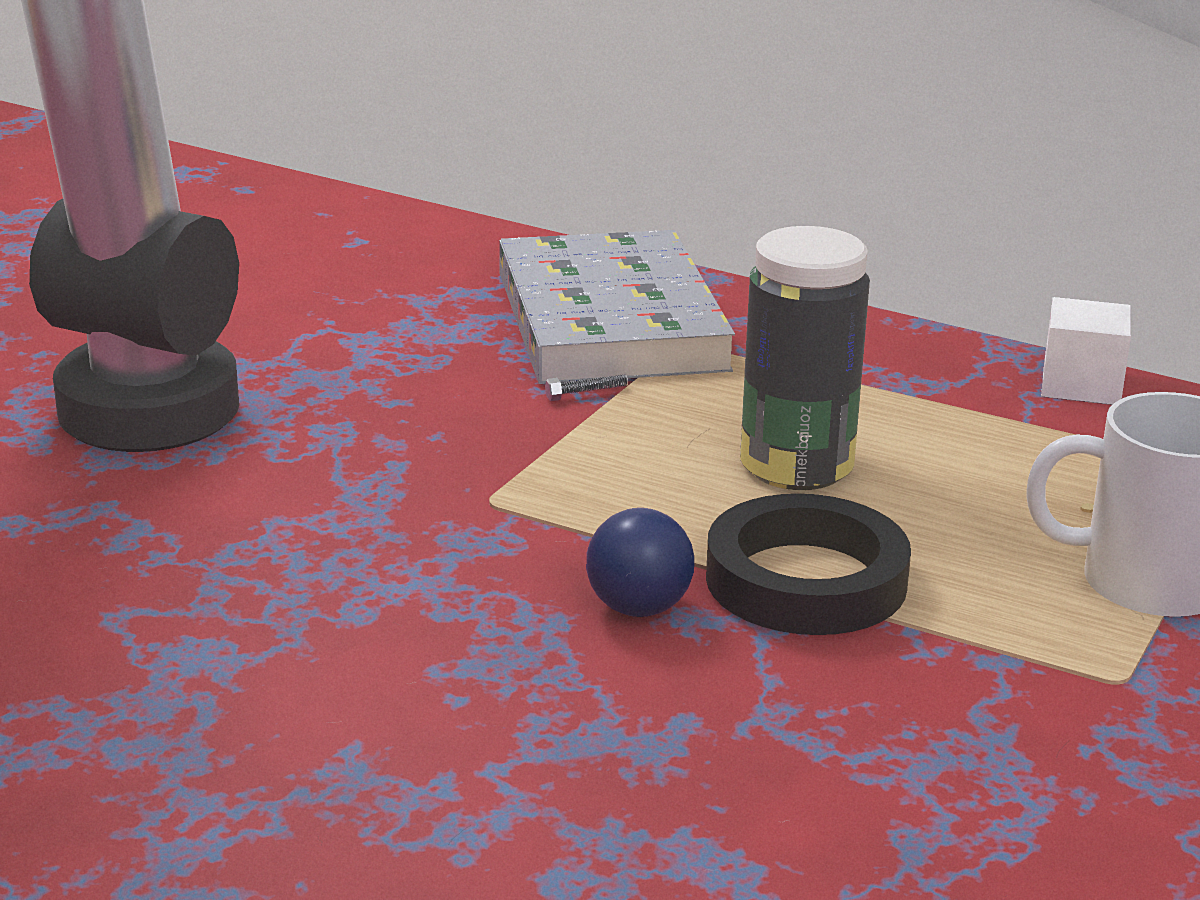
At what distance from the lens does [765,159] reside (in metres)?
4.25

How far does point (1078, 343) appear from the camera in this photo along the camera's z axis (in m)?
1.27

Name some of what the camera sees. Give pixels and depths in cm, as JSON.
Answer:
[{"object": "ball", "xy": [640, 562], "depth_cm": 101.4}, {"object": "block", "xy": [1086, 351], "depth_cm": 127.0}]

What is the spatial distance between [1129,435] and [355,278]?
0.60 m

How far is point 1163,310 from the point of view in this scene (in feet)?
11.69

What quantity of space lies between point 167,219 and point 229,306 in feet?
0.25

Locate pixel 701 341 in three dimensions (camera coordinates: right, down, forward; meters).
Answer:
(0.066, -0.071, 1.301)

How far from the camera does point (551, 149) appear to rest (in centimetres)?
428.9

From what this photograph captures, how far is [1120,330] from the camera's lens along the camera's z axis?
4.148ft

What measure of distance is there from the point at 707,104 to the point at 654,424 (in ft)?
11.28

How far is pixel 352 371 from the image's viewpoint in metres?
1.31

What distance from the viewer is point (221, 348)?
49.43 inches

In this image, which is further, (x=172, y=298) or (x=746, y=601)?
(x=172, y=298)

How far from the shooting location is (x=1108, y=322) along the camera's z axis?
4.184ft

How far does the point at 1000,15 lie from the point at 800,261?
14.565 feet

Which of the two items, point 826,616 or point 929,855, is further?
point 826,616

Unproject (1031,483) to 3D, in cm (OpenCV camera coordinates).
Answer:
(23.0, 1.8, 106.6)

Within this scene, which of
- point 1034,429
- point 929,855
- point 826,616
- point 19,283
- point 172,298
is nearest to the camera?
point 929,855
